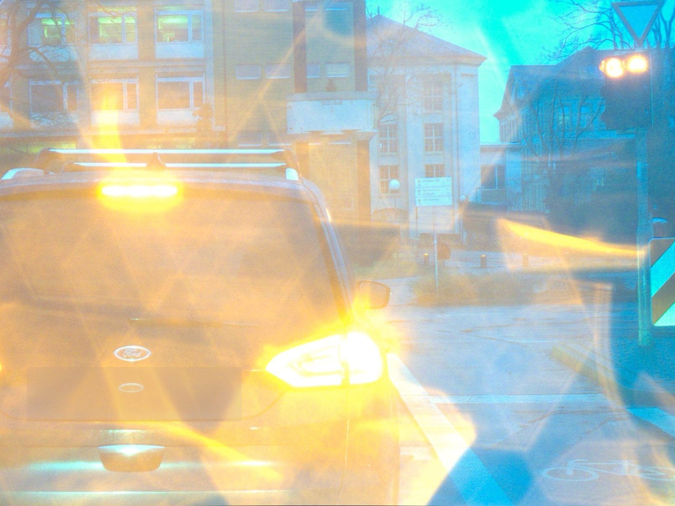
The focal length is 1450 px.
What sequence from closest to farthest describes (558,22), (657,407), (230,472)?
(230,472) → (657,407) → (558,22)

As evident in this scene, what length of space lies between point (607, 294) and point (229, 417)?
8294 millimetres

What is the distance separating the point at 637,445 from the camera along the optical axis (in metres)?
12.4

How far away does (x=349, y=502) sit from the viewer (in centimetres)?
471

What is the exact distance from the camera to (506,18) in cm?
1570

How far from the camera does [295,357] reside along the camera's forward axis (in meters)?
4.74

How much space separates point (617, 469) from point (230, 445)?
829cm

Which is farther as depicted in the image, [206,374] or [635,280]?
[635,280]

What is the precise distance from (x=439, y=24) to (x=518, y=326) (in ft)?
14.7

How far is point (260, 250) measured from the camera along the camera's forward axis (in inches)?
188

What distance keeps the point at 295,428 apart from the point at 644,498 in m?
8.21

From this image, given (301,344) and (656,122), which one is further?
(656,122)

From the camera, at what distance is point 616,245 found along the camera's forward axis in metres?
12.6

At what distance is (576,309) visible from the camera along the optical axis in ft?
41.4

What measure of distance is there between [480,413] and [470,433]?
0.21m

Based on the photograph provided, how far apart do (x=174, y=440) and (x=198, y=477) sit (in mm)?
147

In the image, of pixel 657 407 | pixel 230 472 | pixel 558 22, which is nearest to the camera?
pixel 230 472

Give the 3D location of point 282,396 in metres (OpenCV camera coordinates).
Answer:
(-0.18, 0.47, 4.75)

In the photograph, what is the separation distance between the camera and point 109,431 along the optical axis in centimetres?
466

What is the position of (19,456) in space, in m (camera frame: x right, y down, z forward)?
(-1.01, 0.64, 4.59)

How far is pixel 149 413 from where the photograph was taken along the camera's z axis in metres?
4.72

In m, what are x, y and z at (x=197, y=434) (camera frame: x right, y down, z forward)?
(-0.45, 0.59, 4.70)

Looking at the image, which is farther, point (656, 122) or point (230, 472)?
point (656, 122)
